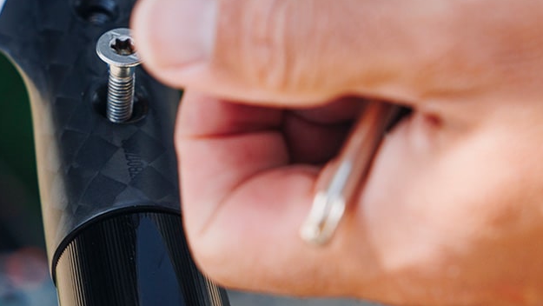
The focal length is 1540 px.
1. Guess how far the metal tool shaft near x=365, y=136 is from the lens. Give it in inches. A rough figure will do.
11
